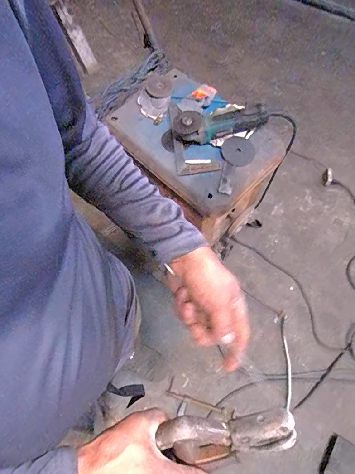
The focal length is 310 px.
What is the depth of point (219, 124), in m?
0.93
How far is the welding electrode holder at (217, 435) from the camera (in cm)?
37.2
